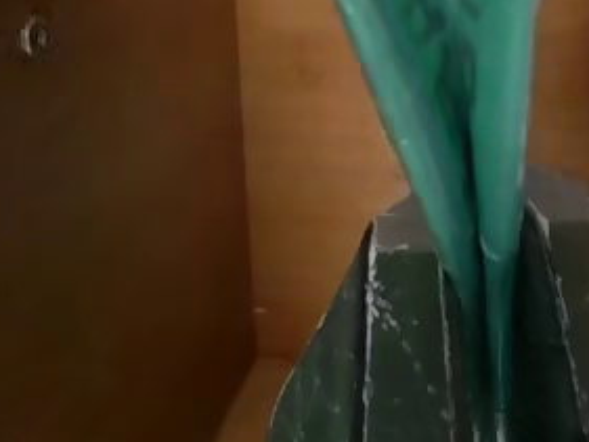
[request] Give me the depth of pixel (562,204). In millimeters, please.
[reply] 74 millimeters
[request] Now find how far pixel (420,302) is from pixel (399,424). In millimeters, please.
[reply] 11 millimeters
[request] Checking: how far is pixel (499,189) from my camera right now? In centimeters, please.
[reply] 6.9 centimeters
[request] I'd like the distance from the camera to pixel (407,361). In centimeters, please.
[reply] 6.5 centimeters
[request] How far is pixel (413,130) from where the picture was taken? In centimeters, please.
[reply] 6.9 centimeters
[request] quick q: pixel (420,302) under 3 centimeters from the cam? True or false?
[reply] false
